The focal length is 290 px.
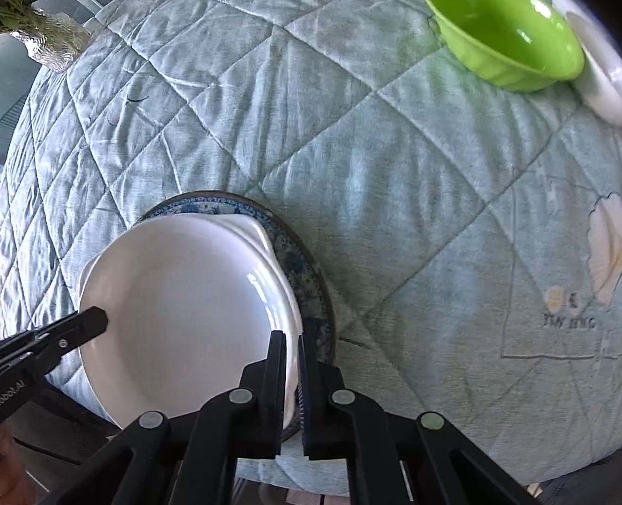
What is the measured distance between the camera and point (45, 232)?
0.726ft

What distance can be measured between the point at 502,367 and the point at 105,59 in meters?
0.50

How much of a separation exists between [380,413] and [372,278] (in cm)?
9.7

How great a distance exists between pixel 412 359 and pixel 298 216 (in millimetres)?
108

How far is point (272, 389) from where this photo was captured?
0.08 m

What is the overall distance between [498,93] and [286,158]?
0.539 feet

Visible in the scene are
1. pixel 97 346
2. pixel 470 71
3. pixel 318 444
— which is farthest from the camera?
pixel 470 71

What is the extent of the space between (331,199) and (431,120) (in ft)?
0.28

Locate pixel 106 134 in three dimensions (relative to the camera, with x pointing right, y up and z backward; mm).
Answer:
(-198, 120, -212)

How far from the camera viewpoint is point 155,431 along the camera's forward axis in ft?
0.18

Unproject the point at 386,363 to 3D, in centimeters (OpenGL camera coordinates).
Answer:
(4.5, -6.4, -15.4)

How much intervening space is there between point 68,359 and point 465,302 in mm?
350

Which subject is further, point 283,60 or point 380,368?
point 283,60

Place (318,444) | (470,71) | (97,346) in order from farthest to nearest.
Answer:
1. (470,71)
2. (97,346)
3. (318,444)

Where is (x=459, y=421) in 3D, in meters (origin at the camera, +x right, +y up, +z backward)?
(0.096, -0.104, -0.141)

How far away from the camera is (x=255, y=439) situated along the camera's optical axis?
6.3 cm

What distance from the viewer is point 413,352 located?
0.499 ft

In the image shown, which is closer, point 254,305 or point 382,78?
point 254,305

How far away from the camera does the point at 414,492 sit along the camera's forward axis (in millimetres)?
51

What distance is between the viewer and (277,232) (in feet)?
0.51

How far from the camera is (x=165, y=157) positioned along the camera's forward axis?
0.19 metres

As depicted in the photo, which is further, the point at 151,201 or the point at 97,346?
the point at 151,201

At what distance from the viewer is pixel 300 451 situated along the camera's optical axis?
156mm
